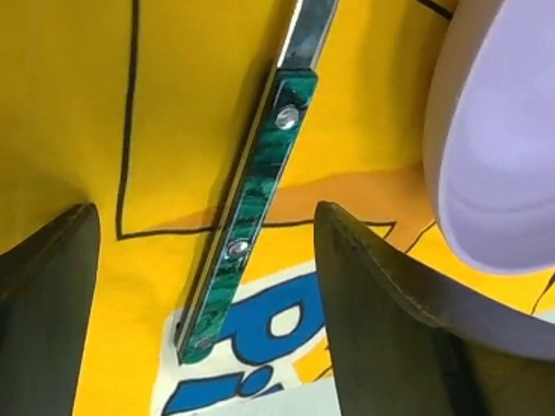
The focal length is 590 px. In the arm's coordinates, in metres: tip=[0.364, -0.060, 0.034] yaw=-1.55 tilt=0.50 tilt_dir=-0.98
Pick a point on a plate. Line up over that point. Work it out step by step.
Plate: at (549, 119)
Going straight down, the gripper lands at: (185, 189)
Offset right in the image ≈ 0.141 m
Offset up in the image ≈ -0.014 m (measured parallel to the ground, though from here the point appears above the landing spot)
Image right, in the arm's axes = (cos(yaw), sin(yaw)) = (cos(-1.55), sin(-1.55)) = (0.021, -1.000)
Image up, in the arm's axes = (-sin(yaw), cos(yaw)) = (1.000, 0.021)
Move = offset right * image right + offset up * image up = 0.141 * (0.021, -1.000) + (-0.014) * (1.000, 0.021) = (-0.011, -0.141) m
New position = tip + move = (0.364, -0.060) + (-0.011, -0.141) = (0.353, -0.201) m
Distance to move = sqrt((-0.011)^2 + (-0.141)^2) = 0.141 m
Lined up before moving (within 0.02 m)? 0.141 >= 0.02, so no
